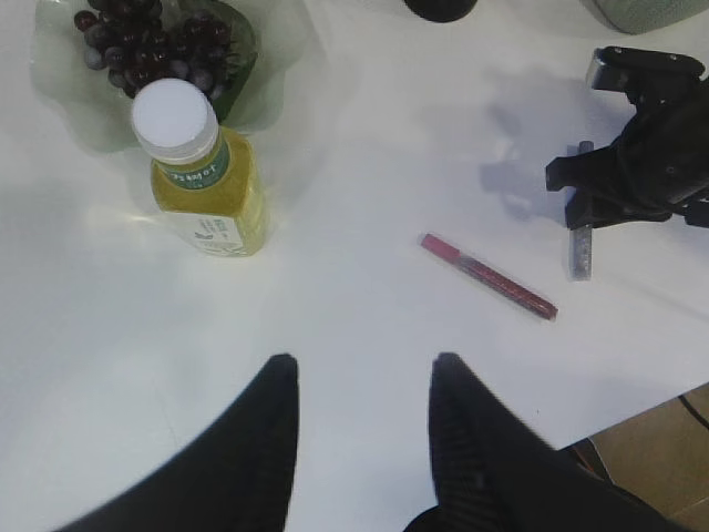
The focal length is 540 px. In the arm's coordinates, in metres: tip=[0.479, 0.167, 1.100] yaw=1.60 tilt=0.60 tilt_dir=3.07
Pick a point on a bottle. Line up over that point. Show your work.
Bottle: pixel (207, 193)
Spot straight below the gripper: (330, 377)
Offset right in the image ≈ -0.080 m
Offset up in the image ≈ 0.109 m
Image right, in the arm's axes = (cos(yaw), sin(yaw)) = (cos(1.60), sin(1.60)) = (-0.029, 1.000)
Image up, in the arm's axes = (-sin(yaw), cos(yaw)) = (-1.000, -0.029)
Move = offset right × image right + offset up × image up = -0.080 × (-0.029, 1.000) + 0.109 × (-1.000, -0.029) = (-0.107, -0.083) m
New position = tip + move = (0.479, 0.167) + (-0.107, -0.083) = (0.372, 0.084) m
Distance to move = √((-0.107)² + (-0.083)²) = 0.135 m
Lined up already (within 0.02 m)? 0.135 ≥ 0.02, so no
